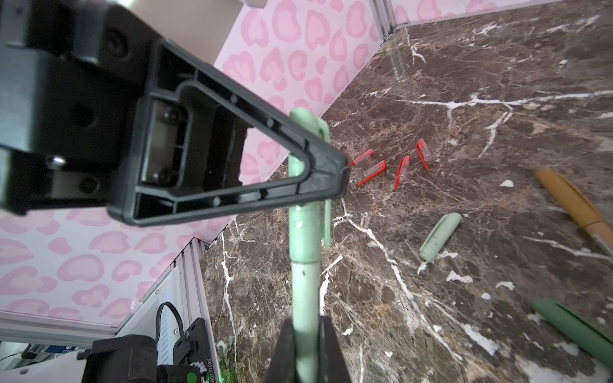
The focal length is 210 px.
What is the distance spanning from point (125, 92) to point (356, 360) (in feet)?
0.911

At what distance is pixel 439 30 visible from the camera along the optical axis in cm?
42.7

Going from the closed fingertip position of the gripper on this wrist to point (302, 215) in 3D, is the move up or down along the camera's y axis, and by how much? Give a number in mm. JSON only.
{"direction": "up", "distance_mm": 42}

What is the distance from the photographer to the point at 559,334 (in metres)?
0.162

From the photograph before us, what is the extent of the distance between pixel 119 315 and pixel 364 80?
799 mm

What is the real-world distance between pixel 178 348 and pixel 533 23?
73.4 centimetres

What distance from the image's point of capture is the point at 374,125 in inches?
15.57

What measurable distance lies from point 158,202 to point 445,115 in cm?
37.2

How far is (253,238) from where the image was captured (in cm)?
42.4

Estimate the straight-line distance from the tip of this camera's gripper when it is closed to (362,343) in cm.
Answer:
18.3

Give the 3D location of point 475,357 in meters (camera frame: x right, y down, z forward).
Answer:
(0.144, 0.131, 0.181)

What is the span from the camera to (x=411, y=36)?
47.1 cm

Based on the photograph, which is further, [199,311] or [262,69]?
[262,69]

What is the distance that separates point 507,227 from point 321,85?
491mm

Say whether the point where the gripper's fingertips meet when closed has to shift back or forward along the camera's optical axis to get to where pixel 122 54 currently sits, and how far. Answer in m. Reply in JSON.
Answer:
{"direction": "back", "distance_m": 0.022}

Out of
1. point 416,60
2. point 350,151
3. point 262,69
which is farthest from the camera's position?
point 262,69

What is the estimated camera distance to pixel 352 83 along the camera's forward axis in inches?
20.00

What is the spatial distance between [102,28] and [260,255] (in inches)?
14.14

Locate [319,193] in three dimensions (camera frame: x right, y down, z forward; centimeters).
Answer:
(0.5, 0.1, 7.8)

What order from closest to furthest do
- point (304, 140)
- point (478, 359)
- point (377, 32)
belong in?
point (304, 140)
point (478, 359)
point (377, 32)

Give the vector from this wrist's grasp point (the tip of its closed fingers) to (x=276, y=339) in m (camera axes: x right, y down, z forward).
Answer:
(-0.037, 0.136, 0.196)

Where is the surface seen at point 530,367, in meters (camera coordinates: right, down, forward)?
(0.172, 0.125, 0.162)

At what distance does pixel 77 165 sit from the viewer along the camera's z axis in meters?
0.077

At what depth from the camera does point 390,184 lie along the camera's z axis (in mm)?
312

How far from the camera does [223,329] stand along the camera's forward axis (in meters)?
0.349

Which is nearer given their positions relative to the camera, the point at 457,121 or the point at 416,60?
the point at 457,121

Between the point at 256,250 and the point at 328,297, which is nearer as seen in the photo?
the point at 328,297
